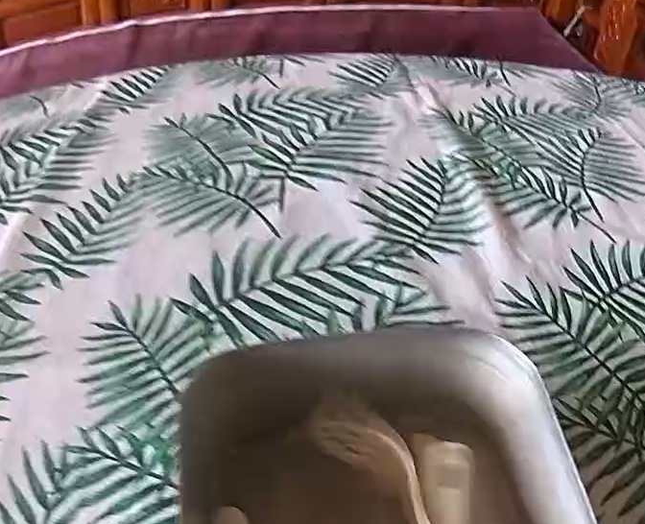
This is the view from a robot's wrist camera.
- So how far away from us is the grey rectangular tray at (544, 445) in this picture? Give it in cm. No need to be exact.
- 18 cm
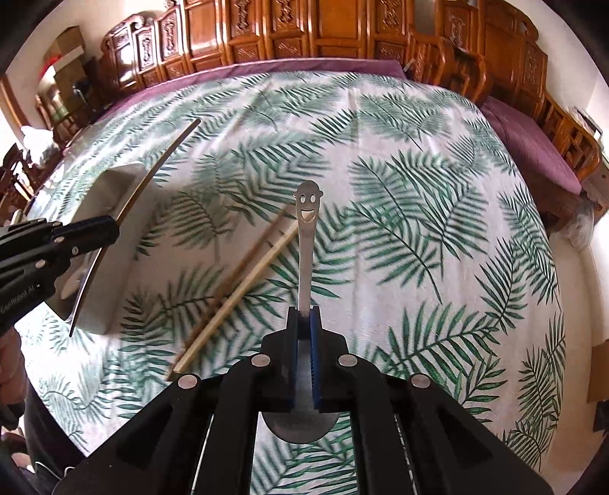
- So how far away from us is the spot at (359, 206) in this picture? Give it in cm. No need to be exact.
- 23 cm
